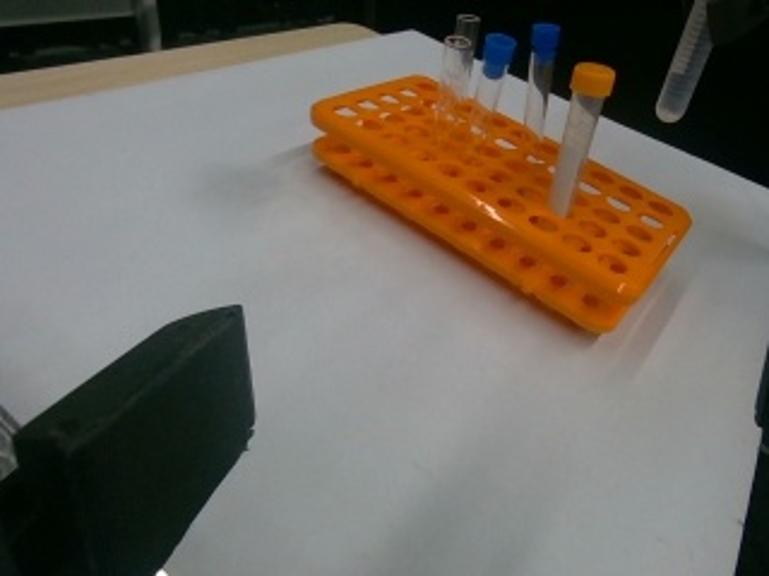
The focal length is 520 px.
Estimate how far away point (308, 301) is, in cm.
28.1
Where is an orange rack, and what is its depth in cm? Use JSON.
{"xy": [465, 183], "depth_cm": 31.1}
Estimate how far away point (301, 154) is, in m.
0.384
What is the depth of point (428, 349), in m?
0.274
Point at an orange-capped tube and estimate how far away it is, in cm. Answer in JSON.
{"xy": [592, 80], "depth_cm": 25.8}
